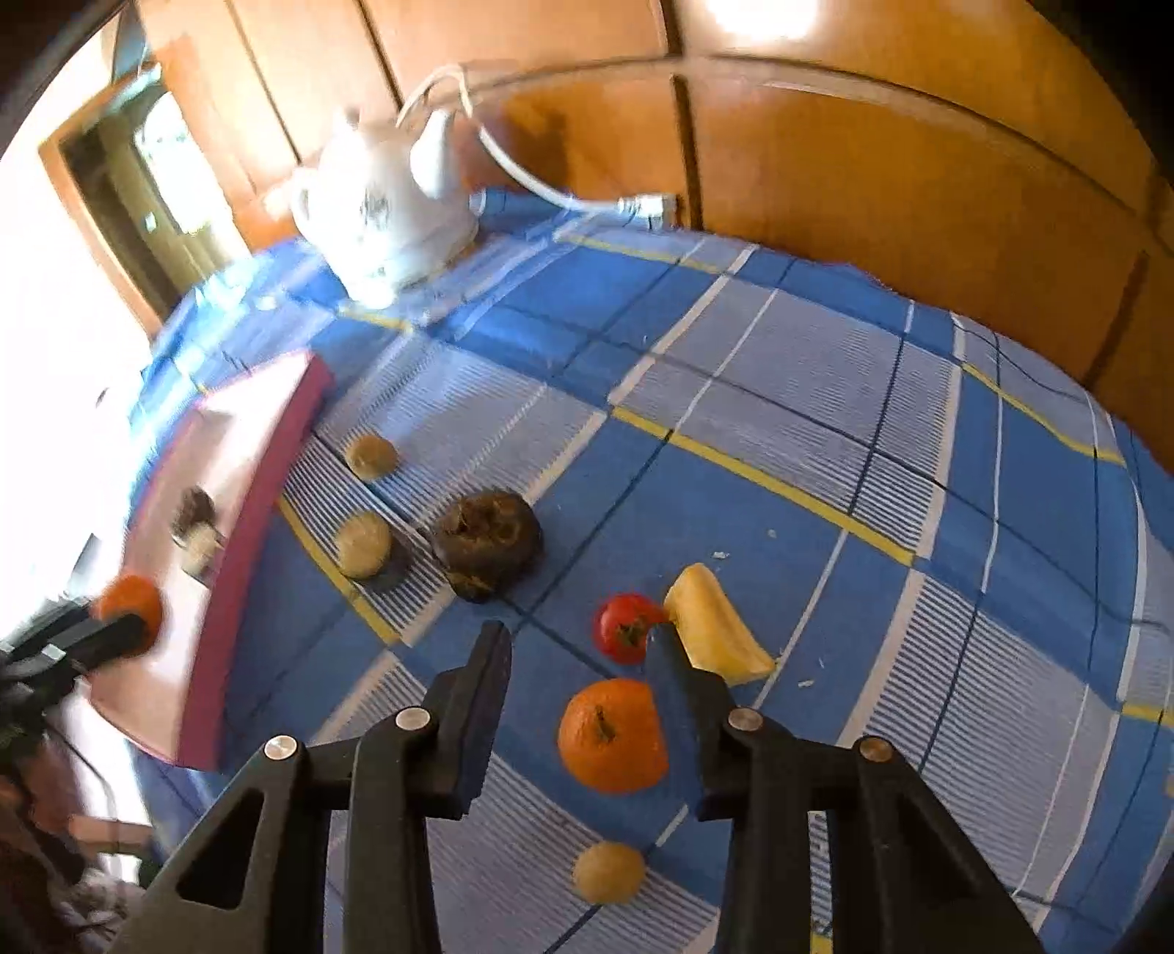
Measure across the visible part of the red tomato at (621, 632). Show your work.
Actual span ≈ 2.4 cm
Edge pixels: (607, 655), (644, 597)
Span in pixels = √((644 - 607)² + (655 - 597)²) = 69 px
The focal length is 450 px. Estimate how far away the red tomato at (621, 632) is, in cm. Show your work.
Distance = focal length · actual span / span in pixels = 450 · 2.4 / 69 = 15.7 cm
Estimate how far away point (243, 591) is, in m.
0.208
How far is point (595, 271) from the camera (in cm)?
30.8
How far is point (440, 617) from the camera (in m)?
0.188
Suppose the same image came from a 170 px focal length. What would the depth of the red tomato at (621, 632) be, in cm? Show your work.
Distance = focal length · actual span / span in pixels = 170 · 2.4 / 69 = 5.9 cm
